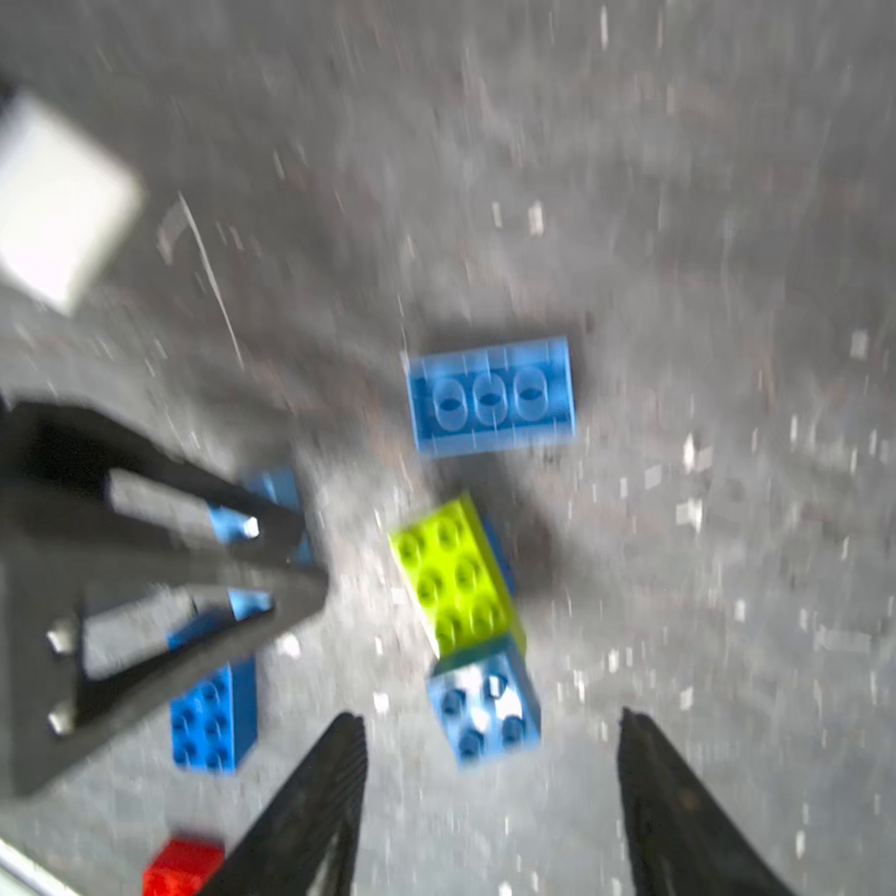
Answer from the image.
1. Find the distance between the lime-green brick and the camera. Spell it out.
nineteen centimetres
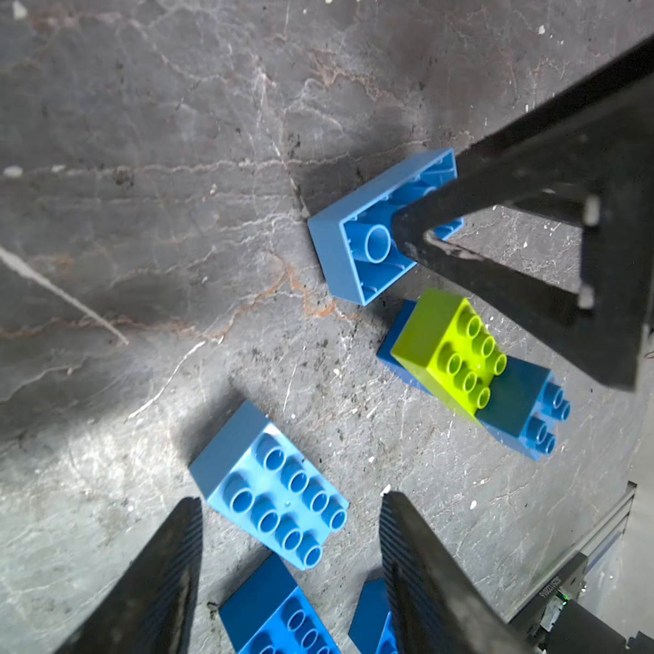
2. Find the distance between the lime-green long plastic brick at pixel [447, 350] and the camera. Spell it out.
fourteen centimetres
